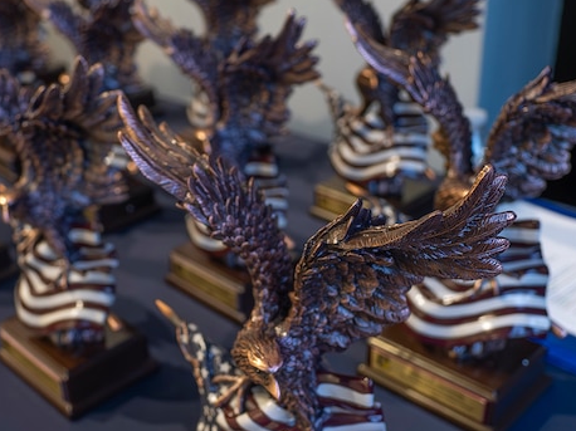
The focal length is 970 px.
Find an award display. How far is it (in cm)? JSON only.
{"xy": [504, 308], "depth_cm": 61.9}
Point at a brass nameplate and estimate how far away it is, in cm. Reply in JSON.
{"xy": [428, 385], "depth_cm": 65.3}
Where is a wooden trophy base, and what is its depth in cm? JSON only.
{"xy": [459, 382], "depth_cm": 63.1}
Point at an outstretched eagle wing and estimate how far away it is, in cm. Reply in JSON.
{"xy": [215, 204], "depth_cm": 49.0}
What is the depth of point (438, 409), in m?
0.649
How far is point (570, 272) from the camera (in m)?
0.777
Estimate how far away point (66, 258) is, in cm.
68.6
